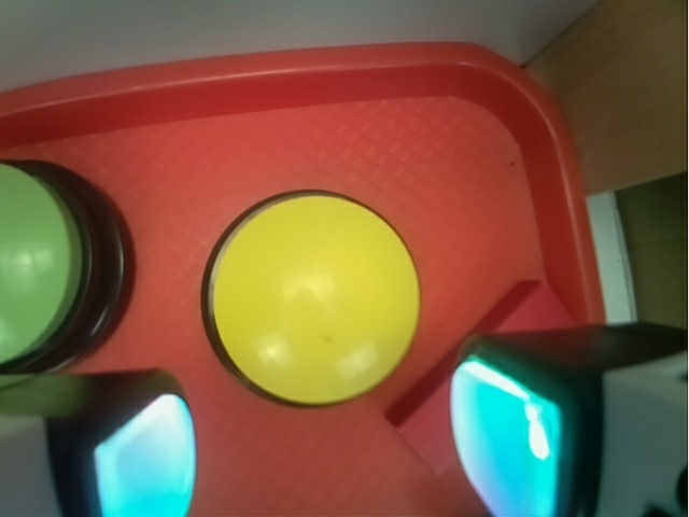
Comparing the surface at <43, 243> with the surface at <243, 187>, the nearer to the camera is the surface at <43, 243>.
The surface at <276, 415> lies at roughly 5.9 in from the camera.
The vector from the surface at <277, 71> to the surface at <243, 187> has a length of 2.0 in.
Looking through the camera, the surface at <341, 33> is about 5.6 in away.
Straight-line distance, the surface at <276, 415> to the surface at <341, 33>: 6.4 in.
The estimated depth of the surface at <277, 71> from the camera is 5.7 in.
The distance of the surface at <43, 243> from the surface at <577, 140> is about 8.9 in.
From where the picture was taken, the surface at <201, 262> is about 5.9 in away.
